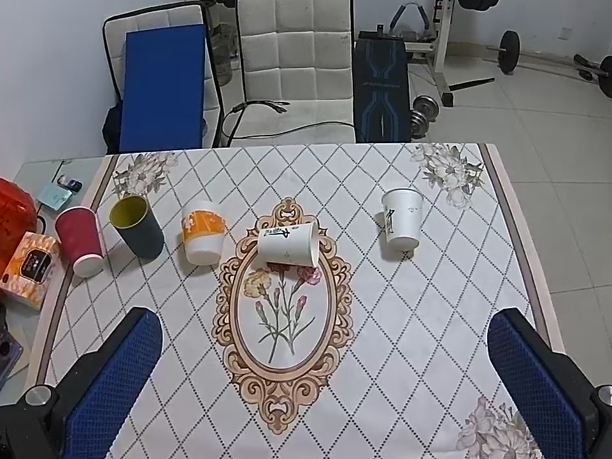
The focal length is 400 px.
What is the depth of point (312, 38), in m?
1.274
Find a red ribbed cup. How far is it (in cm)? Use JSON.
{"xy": [79, 240], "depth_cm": 59.9}
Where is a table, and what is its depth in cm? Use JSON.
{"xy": [391, 403], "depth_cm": 49.3}
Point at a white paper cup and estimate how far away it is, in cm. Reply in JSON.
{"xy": [401, 219], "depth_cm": 63.1}
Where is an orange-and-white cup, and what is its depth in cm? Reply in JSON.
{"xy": [204, 235], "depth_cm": 60.7}
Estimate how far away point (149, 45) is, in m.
1.175
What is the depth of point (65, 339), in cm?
54.4
